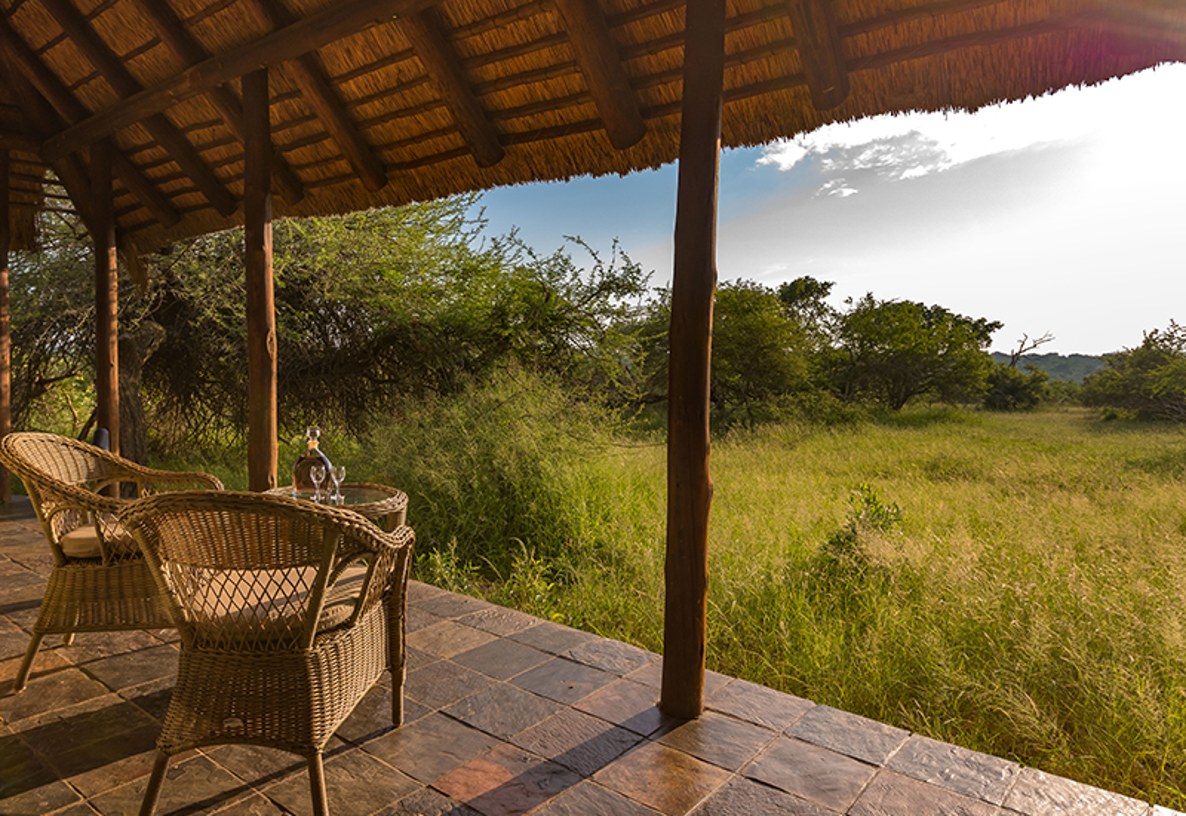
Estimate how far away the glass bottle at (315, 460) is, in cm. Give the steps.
Endpoints: (315, 426), (315, 490)
Real size ≈ 25.9 cm
Size in the image = 490 - 426 = 64 px
Focal length ≈ 690 px
Distance from the camera = focal length * real size / size in the image = 690 * 25.9 / 64 = 279.2 cm
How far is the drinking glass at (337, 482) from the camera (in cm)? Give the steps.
Endpoints: (338, 466), (337, 505)
Real size ≈ 15.5 cm
Size in the image = sqrt((338 - 337)^2 + (505 - 466)^2) = 39 px
Distance from the camera = focal length * real size / size in the image = 690 * 15.5 / 39 = 274.2 cm
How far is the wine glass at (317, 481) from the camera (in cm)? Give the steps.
Endpoints: (315, 465), (319, 502)
Real size ≈ 14.4 cm
Size in the image = sqrt((319 - 315)^2 + (502 - 465)^2) = 37 px
Distance from the camera = focal length * real size / size in the image = 690 * 14.4 / 37 = 268.5 cm
